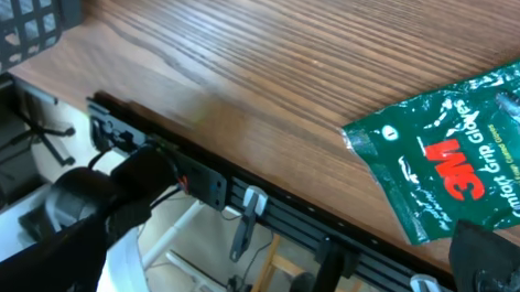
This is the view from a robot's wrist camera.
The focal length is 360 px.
Input: the packet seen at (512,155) less than 10 centimetres from the end effector fingertips
Output: no
